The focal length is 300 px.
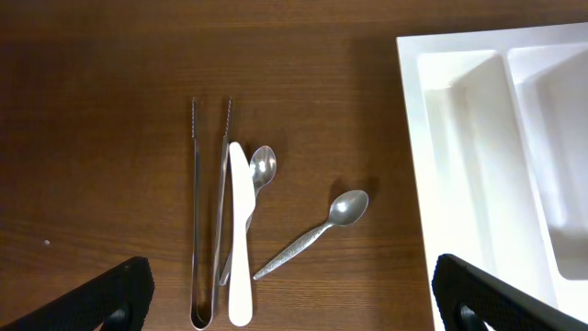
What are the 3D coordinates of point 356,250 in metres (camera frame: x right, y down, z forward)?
(0.059, 0.080, 0.285)

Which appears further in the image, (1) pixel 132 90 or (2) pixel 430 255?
(1) pixel 132 90

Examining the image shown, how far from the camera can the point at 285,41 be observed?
0.344m

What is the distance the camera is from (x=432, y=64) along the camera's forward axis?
0.283m

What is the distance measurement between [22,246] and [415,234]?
1.320 feet

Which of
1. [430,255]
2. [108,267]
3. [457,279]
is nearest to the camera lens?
[457,279]

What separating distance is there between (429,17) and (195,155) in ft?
1.003

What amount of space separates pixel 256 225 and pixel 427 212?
157mm

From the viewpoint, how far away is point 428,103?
0.312 m

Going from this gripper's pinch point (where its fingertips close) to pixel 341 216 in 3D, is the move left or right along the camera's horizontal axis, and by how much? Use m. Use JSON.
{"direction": "right", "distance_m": 0.045}

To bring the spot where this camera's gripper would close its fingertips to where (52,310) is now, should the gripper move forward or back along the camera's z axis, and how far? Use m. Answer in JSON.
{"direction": "back", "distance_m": 0.033}

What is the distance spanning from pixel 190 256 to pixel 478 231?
10.97 inches

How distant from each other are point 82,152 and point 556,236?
0.489m

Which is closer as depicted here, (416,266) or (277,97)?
(416,266)

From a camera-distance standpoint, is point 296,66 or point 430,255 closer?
point 430,255

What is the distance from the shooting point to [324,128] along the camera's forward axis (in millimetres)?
316

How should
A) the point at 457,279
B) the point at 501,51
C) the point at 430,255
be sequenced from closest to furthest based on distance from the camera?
the point at 457,279
the point at 430,255
the point at 501,51

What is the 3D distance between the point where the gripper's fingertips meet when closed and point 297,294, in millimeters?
203

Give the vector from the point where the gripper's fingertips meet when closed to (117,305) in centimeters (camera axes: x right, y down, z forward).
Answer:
(-4.6, 0.3, -1.8)

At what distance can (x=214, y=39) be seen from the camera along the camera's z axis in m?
0.352

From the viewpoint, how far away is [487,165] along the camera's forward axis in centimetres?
28.6

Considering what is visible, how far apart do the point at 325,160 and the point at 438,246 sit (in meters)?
0.130

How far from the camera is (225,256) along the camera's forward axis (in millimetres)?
292

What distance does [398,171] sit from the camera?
0.983 feet

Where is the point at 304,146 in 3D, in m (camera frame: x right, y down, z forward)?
(0.010, -0.021, 0.313)

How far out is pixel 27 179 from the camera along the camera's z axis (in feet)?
1.075

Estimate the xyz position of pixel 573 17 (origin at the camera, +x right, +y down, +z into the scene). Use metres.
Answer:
(0.305, -0.162, 0.324)
